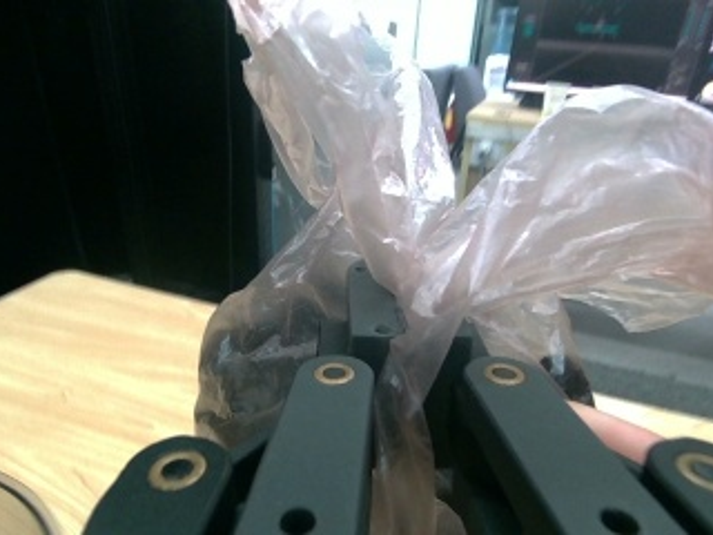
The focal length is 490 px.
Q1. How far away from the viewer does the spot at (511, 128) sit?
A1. I'd say 1409 millimeters.

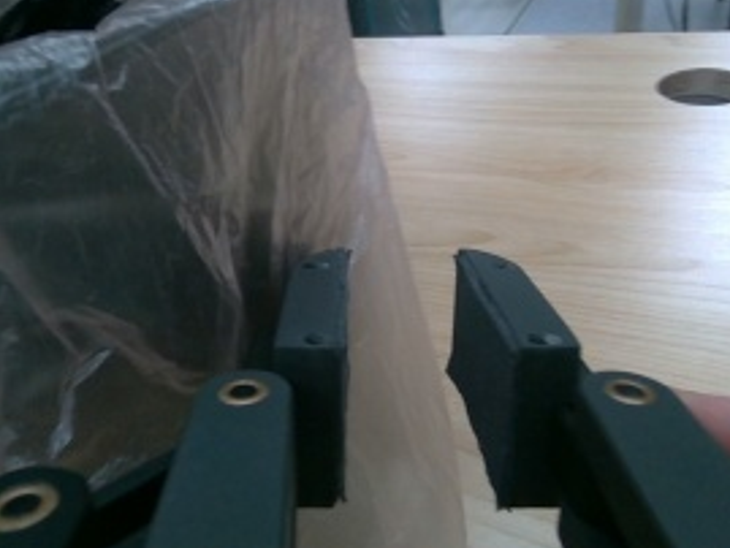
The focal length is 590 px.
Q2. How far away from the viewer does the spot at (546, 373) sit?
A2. I'd say 75 millimeters.

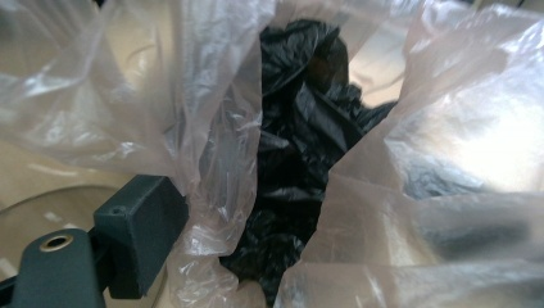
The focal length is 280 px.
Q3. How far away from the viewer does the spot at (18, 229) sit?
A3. I'd say 192 millimeters.

